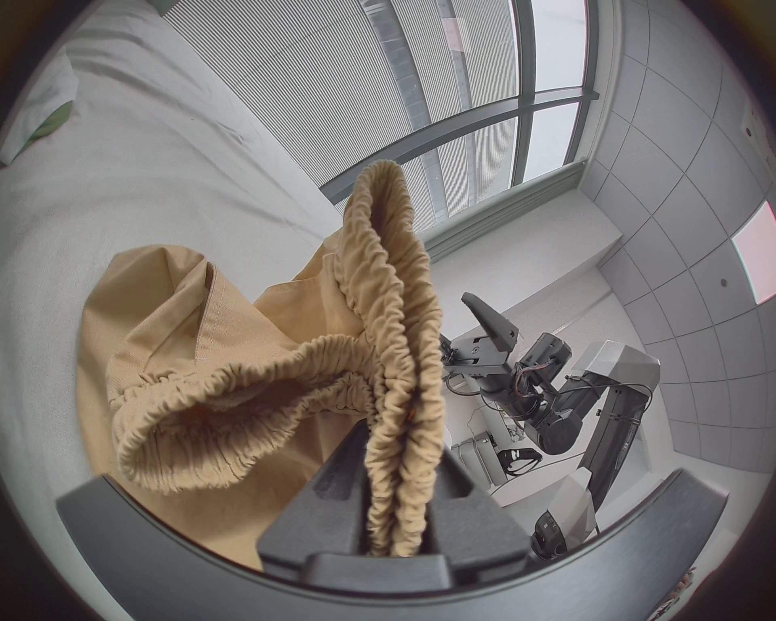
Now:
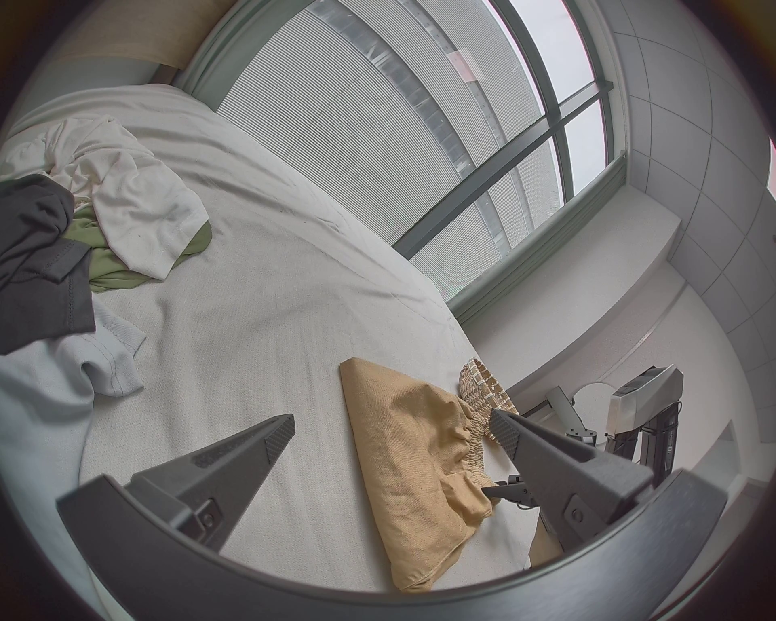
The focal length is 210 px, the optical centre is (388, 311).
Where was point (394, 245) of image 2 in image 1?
[323, 185]
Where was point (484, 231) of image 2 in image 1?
[424, 191]
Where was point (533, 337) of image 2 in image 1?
[455, 308]
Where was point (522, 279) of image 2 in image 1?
[454, 250]
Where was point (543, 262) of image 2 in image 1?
[478, 238]
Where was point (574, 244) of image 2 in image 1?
[512, 228]
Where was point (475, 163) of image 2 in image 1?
[431, 118]
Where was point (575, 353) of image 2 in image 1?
hidden
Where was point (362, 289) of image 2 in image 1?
[237, 201]
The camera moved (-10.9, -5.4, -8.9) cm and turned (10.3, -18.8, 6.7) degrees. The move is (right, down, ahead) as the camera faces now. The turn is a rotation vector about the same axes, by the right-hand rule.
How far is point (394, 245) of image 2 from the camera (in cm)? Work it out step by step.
Same point in image 1: (323, 185)
Lens distortion: too large to triangulate
Estimated depth ~ 146.4 cm
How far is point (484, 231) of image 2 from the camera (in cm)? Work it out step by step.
Same point in image 1: (424, 191)
Lens distortion: too large to triangulate
Estimated depth ~ 146.1 cm
